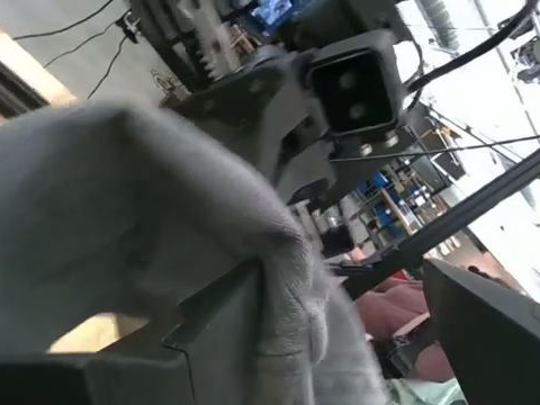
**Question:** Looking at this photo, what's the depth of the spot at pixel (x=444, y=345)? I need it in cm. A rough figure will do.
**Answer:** The spot at pixel (x=444, y=345) sits about 9 cm away.

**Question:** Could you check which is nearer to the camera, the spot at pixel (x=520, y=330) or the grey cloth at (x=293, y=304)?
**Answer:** The nearer one is the spot at pixel (x=520, y=330).

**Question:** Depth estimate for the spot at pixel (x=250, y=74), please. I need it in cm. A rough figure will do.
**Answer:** I'd say 17 cm.

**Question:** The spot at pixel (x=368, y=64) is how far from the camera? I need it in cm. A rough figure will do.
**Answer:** That's 19 cm.

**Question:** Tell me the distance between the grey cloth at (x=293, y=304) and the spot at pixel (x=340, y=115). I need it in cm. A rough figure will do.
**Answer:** Roughly 14 cm in a straight line.

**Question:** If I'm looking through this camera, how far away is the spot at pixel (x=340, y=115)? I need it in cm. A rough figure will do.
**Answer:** It's about 21 cm away.

